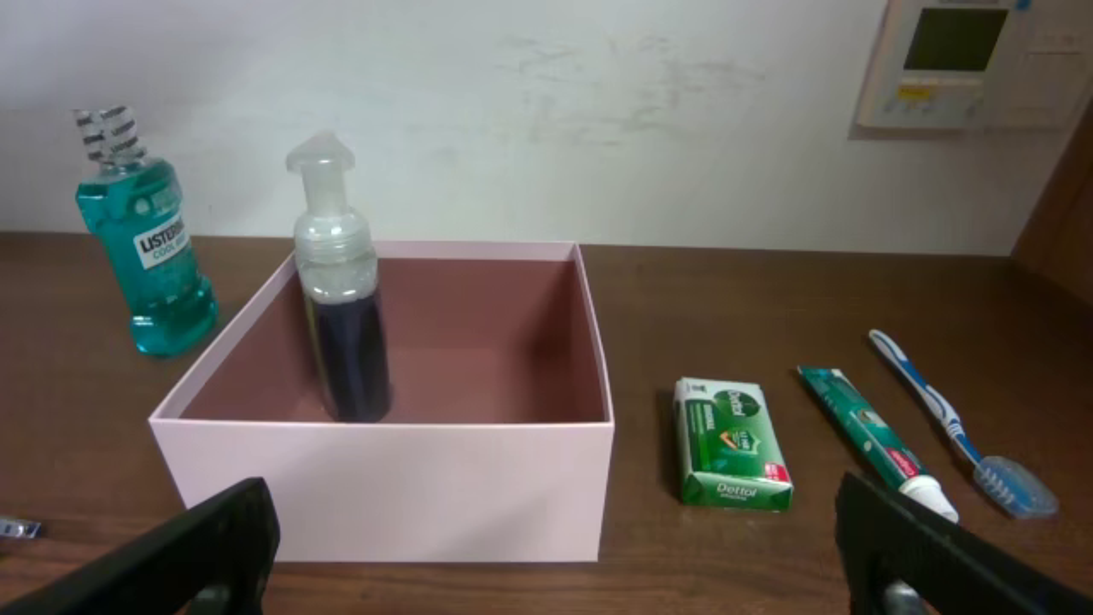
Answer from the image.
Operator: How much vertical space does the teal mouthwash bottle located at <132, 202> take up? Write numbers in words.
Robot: seventeen centimetres
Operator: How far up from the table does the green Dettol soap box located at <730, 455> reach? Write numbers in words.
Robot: three centimetres
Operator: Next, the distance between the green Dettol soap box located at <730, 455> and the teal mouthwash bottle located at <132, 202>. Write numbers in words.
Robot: forty-one centimetres
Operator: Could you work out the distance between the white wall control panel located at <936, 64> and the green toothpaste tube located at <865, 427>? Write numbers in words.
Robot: forty centimetres
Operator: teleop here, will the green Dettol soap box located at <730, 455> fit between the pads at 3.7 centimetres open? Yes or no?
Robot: no
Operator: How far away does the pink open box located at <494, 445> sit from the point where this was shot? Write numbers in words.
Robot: twenty-three centimetres
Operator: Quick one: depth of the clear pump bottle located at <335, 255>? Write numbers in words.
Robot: thirty-one centimetres
